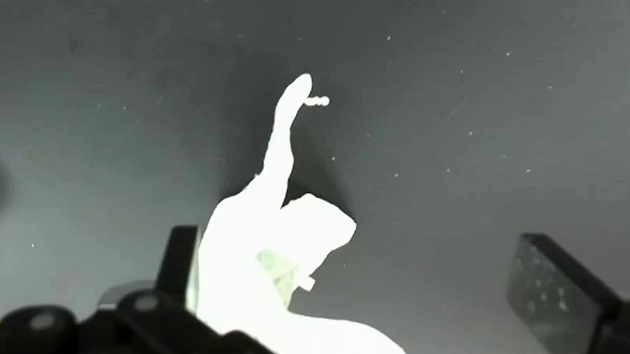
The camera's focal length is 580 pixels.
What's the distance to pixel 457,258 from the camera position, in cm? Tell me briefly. Approximately 46.1cm.
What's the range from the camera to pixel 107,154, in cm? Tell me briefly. Somewhere near 42.5cm.
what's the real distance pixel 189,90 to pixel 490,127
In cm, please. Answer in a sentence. That's roughly 19.9cm.
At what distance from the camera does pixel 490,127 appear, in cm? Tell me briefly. 39.1cm or so.
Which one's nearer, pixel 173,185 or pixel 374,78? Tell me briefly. Pixel 374,78.
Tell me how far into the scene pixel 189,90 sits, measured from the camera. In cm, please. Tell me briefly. Somewhere near 38.9cm.
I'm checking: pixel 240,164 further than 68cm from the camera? no
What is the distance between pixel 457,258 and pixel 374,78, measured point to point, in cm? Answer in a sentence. They're about 16.8cm apart.
